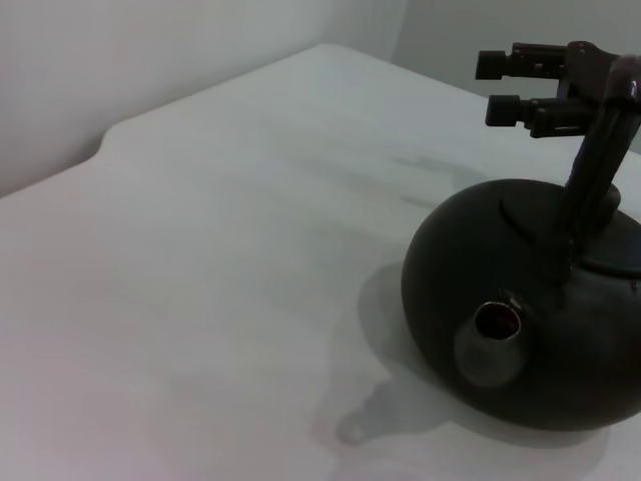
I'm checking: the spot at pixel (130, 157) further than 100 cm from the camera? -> No.
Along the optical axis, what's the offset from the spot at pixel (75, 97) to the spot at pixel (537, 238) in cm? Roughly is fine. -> -15 cm.
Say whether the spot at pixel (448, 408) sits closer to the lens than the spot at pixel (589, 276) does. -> No.
